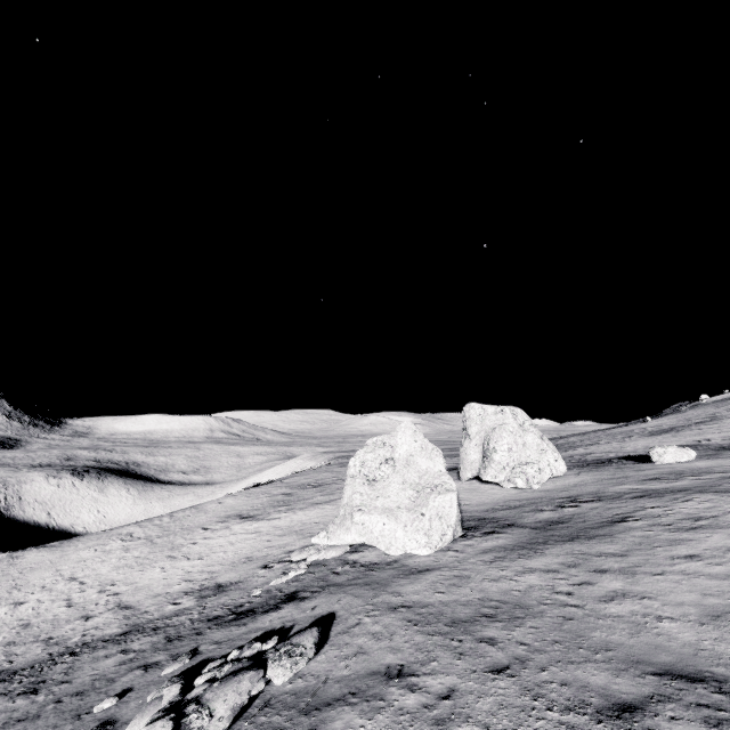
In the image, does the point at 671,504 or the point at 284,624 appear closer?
the point at 284,624

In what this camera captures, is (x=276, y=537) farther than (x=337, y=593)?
Yes

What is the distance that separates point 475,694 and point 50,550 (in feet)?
144

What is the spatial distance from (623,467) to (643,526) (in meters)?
14.8

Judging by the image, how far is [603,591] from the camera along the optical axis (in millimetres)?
10266

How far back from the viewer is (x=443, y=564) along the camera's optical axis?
1416 cm

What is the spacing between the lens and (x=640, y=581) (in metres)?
10.4

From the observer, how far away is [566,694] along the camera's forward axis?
22.6ft

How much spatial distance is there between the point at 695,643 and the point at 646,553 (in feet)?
14.8

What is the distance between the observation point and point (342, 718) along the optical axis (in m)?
7.30

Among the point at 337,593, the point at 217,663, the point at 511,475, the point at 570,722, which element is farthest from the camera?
the point at 511,475

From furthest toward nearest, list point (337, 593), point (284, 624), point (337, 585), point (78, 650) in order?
point (78, 650) > point (337, 585) > point (337, 593) > point (284, 624)

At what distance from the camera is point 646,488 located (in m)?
18.9

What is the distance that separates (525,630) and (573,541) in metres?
6.01

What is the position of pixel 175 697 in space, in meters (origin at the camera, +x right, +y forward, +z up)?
(-4.74, 9.11, -8.30)

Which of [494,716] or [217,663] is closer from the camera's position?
[494,716]

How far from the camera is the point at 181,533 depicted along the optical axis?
33.7 metres

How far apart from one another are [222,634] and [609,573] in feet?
43.6

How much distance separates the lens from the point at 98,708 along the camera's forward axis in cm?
1045

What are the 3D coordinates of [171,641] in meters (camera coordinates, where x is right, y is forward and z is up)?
(-7.54, 14.24, -10.79)

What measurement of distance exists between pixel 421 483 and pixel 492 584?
7342 millimetres

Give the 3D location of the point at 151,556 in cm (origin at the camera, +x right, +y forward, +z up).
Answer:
(-1728, 2948, -1543)

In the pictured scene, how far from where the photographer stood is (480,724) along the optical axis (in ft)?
21.5
